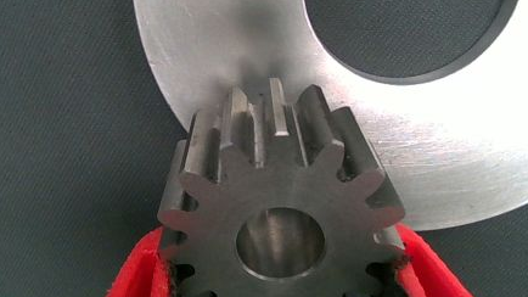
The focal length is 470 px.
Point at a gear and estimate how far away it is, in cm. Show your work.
Location: (251, 162)
Edge pixels: (179, 264), (375, 155)
Apparent size = √((375 - 179)² + (264 - 155)²) = 224 px
Physical size ≈ 3.7 cm
Depth = focal length · physical size / apparent size = 470 · 3.7 / 224 = 7.8 cm
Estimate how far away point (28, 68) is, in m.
0.135
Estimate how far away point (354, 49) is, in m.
0.123
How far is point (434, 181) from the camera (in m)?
0.128
